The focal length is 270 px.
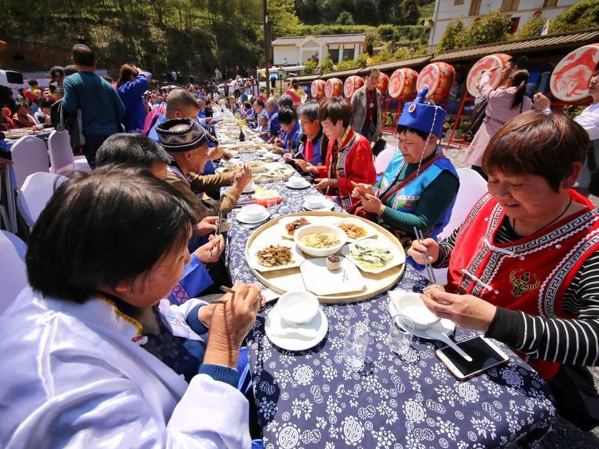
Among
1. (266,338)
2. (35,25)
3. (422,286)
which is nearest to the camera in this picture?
(266,338)

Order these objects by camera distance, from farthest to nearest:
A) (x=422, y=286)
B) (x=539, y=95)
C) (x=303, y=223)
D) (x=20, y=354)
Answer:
(x=539, y=95) → (x=303, y=223) → (x=422, y=286) → (x=20, y=354)

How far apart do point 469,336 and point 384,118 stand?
15858 millimetres

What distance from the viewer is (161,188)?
983 mm

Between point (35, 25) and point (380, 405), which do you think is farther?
point (35, 25)

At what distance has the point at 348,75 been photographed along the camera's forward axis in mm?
20780

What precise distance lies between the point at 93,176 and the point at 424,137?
8.05 ft

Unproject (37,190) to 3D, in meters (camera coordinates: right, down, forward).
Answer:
(-2.39, -0.31, 2.51)

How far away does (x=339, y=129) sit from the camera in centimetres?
375

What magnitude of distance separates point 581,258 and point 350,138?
284cm

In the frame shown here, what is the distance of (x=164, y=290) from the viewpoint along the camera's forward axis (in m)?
1.09

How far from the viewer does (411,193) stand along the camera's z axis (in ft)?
8.28

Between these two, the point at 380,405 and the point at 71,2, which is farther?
the point at 71,2

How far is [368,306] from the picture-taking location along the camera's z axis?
1620 mm

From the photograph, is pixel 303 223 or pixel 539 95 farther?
pixel 539 95

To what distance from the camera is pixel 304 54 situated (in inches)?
1773

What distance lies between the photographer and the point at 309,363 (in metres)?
1.27

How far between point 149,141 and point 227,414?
212 centimetres

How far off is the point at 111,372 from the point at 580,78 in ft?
27.2

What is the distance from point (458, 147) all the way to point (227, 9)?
160ft

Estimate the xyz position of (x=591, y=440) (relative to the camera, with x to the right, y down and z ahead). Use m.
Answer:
(2.20, 1.63, 2.01)

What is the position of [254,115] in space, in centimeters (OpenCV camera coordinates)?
(-206, -500, 1249)

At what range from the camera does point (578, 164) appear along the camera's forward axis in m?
1.26
